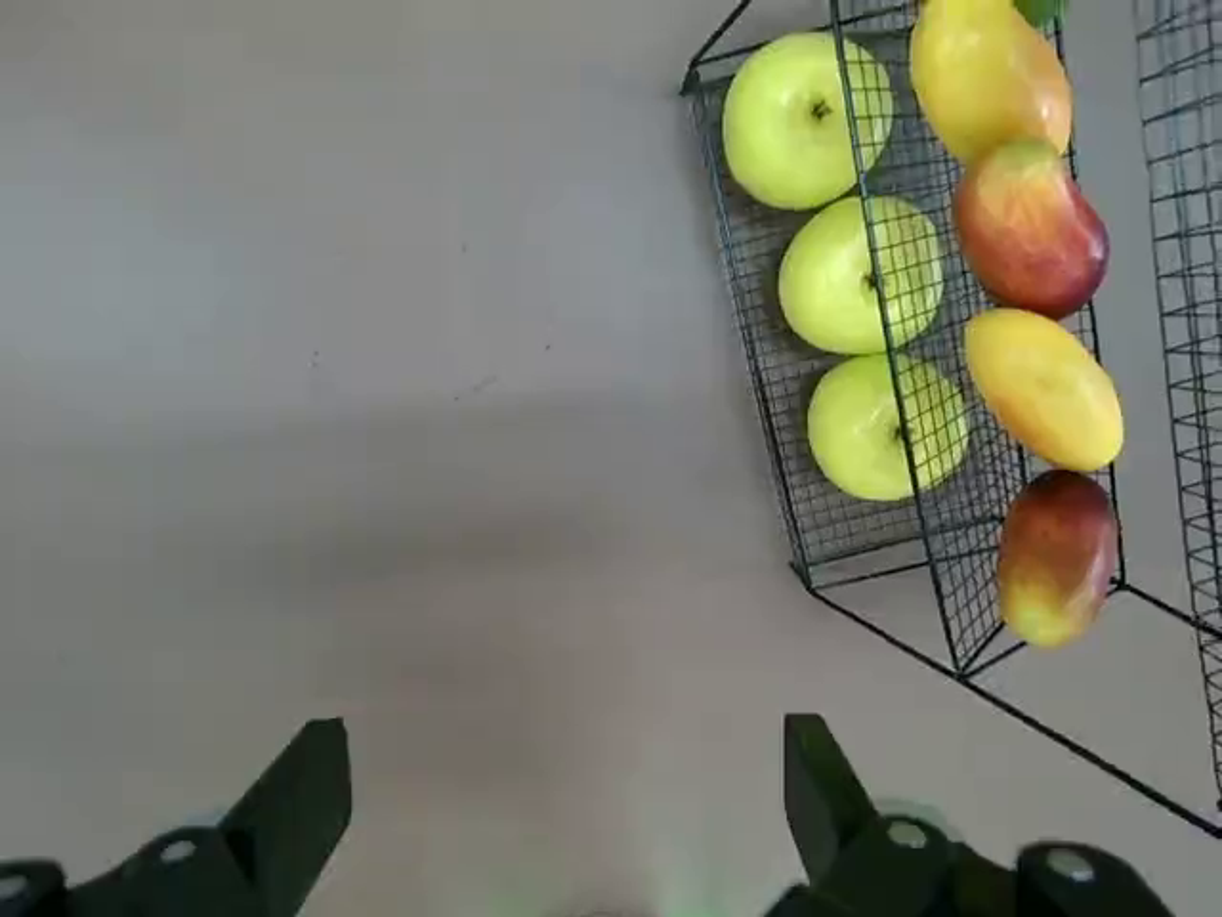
Input: Please tell me how long one of the mangoes is. Roughly is fine.
Output: 4 inches
